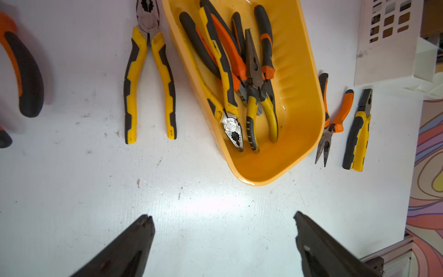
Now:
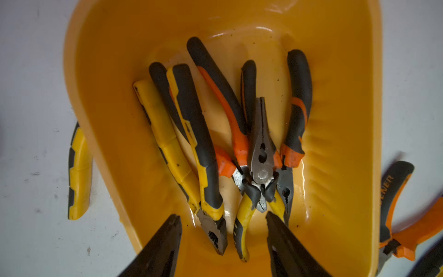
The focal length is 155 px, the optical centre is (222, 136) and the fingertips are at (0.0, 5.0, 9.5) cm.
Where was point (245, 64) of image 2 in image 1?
[233, 14]
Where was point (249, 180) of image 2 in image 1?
[250, 85]
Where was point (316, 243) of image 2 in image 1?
[294, 128]
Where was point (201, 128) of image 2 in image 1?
[221, 46]
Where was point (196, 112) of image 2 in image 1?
[217, 36]
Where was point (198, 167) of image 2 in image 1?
[222, 74]
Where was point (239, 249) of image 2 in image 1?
[253, 141]
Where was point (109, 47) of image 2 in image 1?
out of view
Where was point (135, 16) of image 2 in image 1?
out of view
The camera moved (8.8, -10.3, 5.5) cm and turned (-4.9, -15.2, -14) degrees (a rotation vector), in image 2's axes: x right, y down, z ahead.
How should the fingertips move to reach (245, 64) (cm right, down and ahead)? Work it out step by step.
Same point in image 1: (233, 14)
Lens distortion: small, but non-square pixels can throw off triangulation
Estimated depth ≈ 12.4 cm
Right of the camera ≈ 1.9 cm
Down from the camera ≈ -5.3 cm
From the fingertips = (right, down, depth) - fingertips = (1.9, -5.3, 12.4) - (0.0, 5.0, 9.5) = (1.9, -10.3, 2.9) cm
If I closed now, would that point be between the fingertips? no
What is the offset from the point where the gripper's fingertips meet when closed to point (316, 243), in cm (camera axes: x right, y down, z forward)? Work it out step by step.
Same point in image 1: (294, 128)
Lens distortion: small
Corrected for the turn = (294, 128) rotated by (4.9, 15.2, 14) degrees = (354, 139)
Parallax in y = 139 - 243 = -104 px
Pixels from centre = 139 - 136 = 3 px
Depth = (focal length · move down - pixels from centre · move ahead) / parallax = (155 · (-10.3) - 3 · 5.5) / (-104) = (-1596.5 - 16.5) / (-104) = -1613 / (-104) = 15.5 cm
Right of the camera ≈ 9.4 cm
Down from the camera ≈ 10.1 cm
From the fingertips = (right, down, depth) - fingertips = (9.4, 10.1, 15.5) - (0.0, 5.0, 9.5) = (9.4, 5.1, 6.0) cm
If I closed now, would that point be between the fingertips? no
